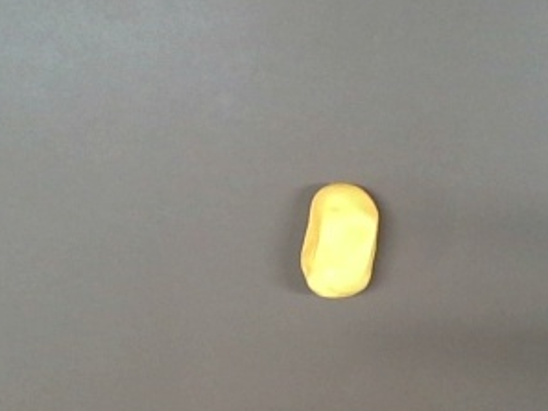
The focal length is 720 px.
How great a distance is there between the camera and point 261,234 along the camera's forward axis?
609 millimetres

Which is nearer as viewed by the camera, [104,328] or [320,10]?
[320,10]

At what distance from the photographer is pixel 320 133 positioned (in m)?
0.596

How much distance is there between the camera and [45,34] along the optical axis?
601 millimetres

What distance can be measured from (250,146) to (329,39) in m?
0.105

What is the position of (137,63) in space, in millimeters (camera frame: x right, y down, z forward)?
(-110, -113, 599)

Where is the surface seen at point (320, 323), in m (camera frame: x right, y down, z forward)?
(0.040, 0.103, 0.614)

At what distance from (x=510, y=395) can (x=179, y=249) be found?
0.315 metres

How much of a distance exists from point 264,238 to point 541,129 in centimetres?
24.2

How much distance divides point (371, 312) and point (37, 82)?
1.106ft

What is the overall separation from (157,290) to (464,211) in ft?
0.882

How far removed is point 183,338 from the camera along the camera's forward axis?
2.048ft

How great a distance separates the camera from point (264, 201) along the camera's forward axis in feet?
1.987

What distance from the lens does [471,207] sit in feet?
1.944

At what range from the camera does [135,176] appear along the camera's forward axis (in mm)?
610

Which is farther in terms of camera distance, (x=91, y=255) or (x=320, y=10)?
(x=91, y=255)

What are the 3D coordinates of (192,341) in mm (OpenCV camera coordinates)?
(-72, 121, 624)

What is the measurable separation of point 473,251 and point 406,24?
0.191 metres

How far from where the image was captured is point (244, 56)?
59.2 centimetres

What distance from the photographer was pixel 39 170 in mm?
615
